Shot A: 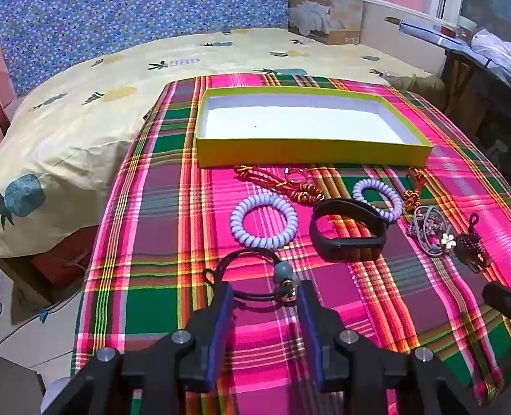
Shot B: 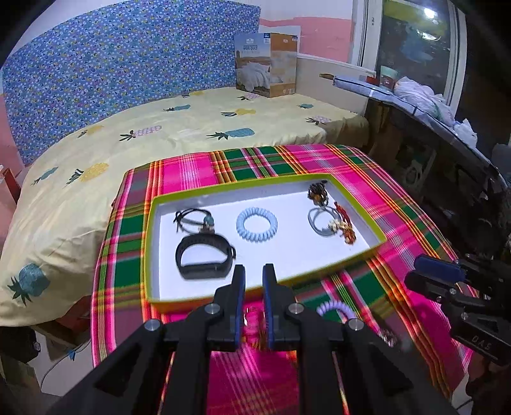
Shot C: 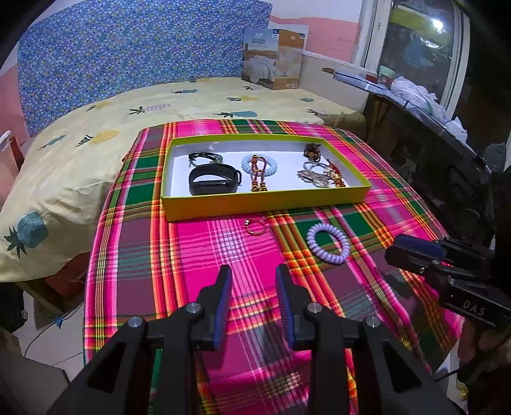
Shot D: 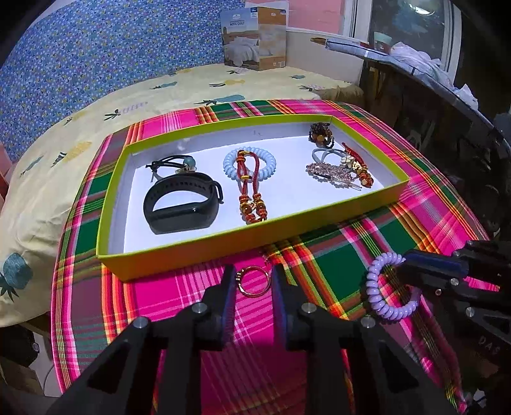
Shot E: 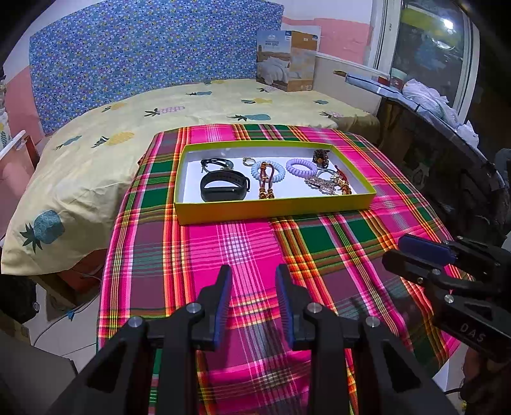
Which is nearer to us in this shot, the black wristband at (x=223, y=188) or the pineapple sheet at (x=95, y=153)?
The black wristband.
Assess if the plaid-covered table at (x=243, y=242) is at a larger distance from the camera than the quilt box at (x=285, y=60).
No.
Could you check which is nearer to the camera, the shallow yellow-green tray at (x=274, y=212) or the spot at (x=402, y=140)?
The shallow yellow-green tray at (x=274, y=212).
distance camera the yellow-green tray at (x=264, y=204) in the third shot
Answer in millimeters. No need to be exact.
218 mm.
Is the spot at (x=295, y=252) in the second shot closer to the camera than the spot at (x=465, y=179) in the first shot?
Yes.
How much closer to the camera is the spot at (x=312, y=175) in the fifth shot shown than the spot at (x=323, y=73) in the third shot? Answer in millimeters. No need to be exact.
822 mm.
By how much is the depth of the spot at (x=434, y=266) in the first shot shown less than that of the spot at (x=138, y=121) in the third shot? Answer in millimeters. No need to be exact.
411 mm.
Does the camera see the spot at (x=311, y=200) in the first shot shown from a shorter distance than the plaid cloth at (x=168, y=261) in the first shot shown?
No.
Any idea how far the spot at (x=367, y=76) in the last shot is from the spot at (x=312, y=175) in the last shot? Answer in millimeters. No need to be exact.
1307 mm.
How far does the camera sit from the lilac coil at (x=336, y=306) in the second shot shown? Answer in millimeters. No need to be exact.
179 mm.
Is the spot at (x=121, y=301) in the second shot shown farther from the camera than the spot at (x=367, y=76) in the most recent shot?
No.
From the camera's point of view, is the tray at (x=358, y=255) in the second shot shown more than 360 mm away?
No.
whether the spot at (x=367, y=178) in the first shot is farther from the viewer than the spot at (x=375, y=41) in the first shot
No.
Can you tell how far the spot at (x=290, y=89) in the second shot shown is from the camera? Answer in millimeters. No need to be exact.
1285 mm.
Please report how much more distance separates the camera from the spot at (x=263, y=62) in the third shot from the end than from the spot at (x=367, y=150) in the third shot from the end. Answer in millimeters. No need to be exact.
705 mm.
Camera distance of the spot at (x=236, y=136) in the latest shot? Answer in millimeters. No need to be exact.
399 mm.
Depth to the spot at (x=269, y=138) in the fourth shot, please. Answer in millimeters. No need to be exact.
240 mm.
